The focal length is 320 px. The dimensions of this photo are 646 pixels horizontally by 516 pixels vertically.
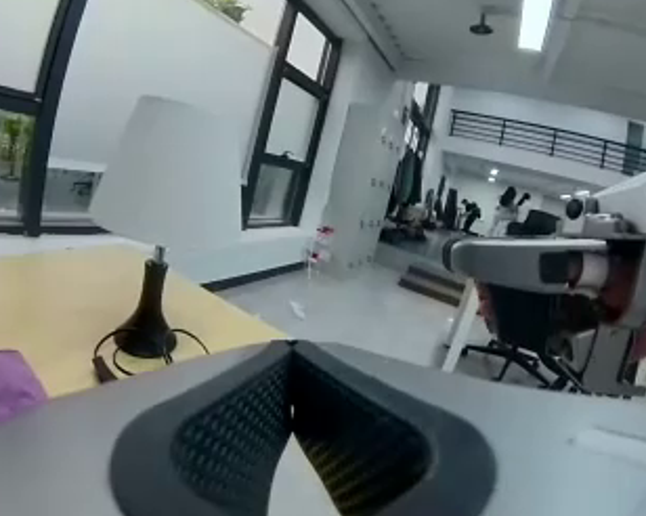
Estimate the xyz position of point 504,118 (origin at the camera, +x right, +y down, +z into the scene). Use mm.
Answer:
(3065, -2152, 4567)

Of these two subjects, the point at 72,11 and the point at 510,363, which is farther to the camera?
the point at 510,363

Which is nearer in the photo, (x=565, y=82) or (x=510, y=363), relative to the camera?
(x=510, y=363)

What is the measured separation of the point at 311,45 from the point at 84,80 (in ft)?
7.538

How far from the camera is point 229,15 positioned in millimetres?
1766

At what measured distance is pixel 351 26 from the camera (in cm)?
265.1

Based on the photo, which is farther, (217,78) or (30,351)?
(217,78)

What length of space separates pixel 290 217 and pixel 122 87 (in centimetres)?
223.7

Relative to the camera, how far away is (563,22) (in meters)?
1.767

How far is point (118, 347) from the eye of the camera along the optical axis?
1.360 ft

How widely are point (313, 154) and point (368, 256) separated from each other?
4.479 feet

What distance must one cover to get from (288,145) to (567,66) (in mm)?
3185

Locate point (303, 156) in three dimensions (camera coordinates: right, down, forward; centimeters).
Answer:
(-20.2, -107.4, 322.0)

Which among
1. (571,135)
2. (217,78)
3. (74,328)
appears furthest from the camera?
(571,135)

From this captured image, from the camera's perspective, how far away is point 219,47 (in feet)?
5.973

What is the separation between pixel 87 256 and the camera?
24.19 inches

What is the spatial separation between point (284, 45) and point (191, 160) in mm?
2589

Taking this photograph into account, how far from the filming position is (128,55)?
1.326 m

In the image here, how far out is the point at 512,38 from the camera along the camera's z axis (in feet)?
8.307

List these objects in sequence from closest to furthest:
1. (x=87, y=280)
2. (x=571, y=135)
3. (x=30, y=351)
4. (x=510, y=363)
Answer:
(x=30, y=351) → (x=87, y=280) → (x=510, y=363) → (x=571, y=135)

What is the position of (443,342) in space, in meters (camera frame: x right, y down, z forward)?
(0.936, 0.679, 2.469)

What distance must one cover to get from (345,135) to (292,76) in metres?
0.844

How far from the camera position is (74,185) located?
1.402 m
